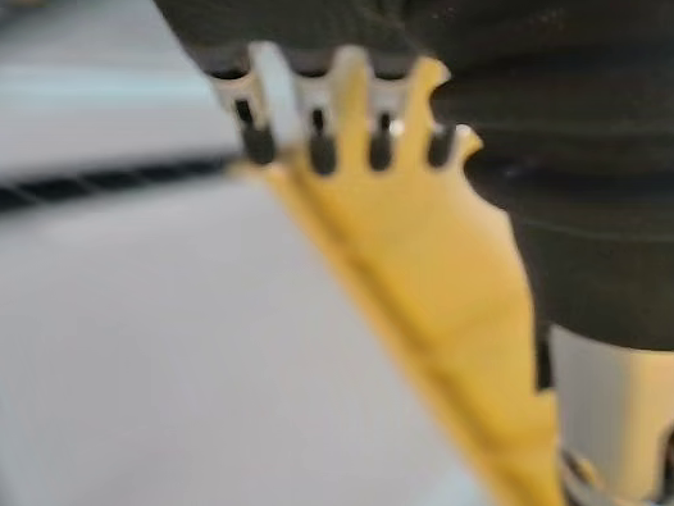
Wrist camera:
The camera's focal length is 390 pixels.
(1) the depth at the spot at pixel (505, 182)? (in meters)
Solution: Roughly 0.067 m
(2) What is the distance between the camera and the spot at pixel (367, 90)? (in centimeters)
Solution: Roughly 12.8 cm
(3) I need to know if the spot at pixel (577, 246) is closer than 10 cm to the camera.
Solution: Yes
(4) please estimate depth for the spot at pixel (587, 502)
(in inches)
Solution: Roughly 3.9 in
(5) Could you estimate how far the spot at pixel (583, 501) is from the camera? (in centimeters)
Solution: Roughly 10.1 cm
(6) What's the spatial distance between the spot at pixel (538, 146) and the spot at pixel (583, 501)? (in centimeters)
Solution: Roughly 9.5 cm
